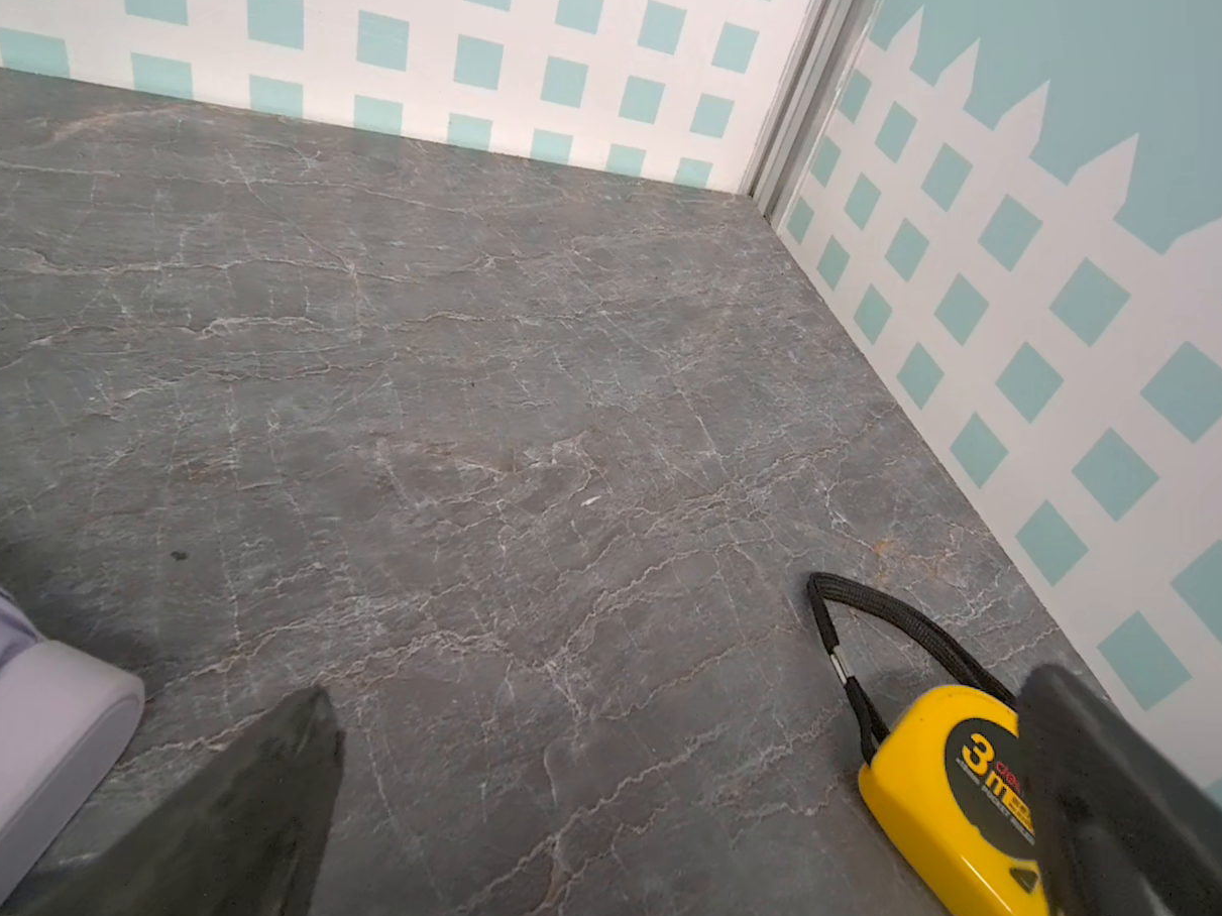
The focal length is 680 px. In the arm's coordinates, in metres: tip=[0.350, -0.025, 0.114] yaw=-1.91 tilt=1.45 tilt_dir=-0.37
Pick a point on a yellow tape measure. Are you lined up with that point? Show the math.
Yellow tape measure: at (949, 815)
Spot straight below the gripper: below the picture
Error right in the picture ≈ 0.105 m
Error up in the picture ≈ 0.040 m
Picture right, in the arm's axes = (cos(yaw), sin(yaw)) = (cos(-1.91), sin(-1.91)) = (-0.333, -0.943)
Picture up, in the arm's axes = (-sin(yaw), cos(yaw)) = (0.943, -0.333)
Move = error right × picture right + error up × picture up = 0.105 × (-0.333, -0.943) + 0.040 × (0.943, -0.333) = (0.003, -0.112) m
New position = tip + move = (0.350, -0.025) + (0.003, -0.112) = (0.353, -0.137) m
Distance to move = √(0.003² + (-0.112)²) = 0.112 m
Lined up (within 0.02 m)? 0.112 ≥ 0.02, so no
